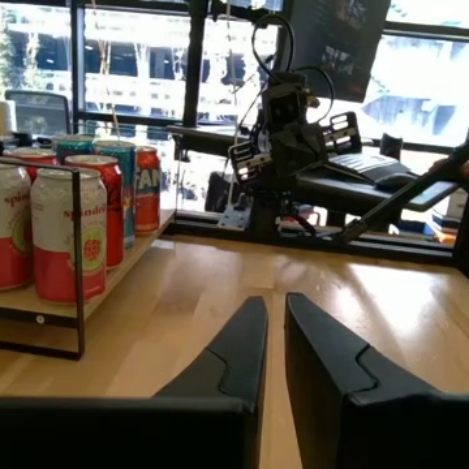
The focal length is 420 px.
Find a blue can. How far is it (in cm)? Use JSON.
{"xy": [71, 145], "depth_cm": 46.2}
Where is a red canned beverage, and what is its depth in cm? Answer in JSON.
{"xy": [149, 171], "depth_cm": 57.8}
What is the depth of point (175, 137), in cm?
123.1
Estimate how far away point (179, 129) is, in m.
1.22
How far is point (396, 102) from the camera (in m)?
3.40
